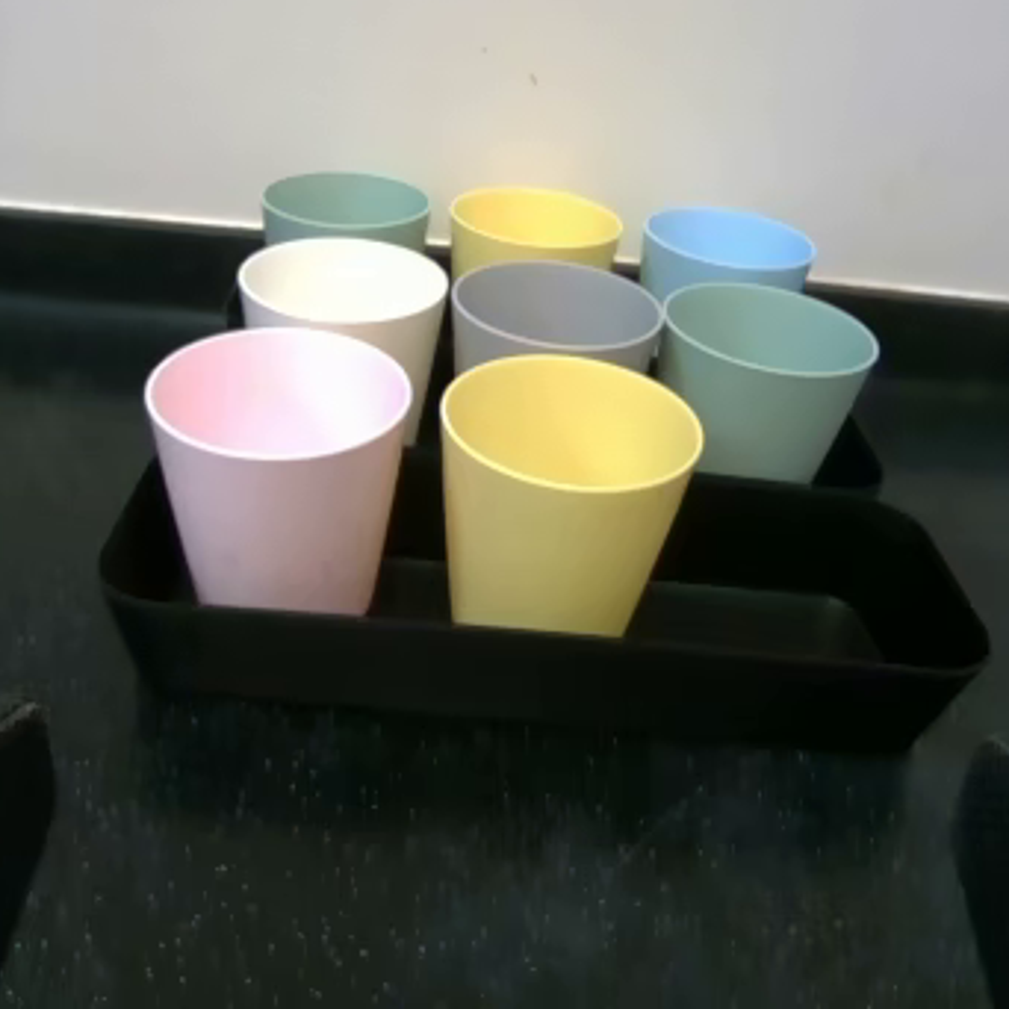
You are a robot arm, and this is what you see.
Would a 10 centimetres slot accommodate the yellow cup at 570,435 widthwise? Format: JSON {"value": true}
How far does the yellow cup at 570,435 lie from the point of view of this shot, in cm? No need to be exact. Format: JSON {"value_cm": 32}
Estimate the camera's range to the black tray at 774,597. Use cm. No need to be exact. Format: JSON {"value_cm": 35}
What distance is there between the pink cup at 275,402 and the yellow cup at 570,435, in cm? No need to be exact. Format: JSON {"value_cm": 10}
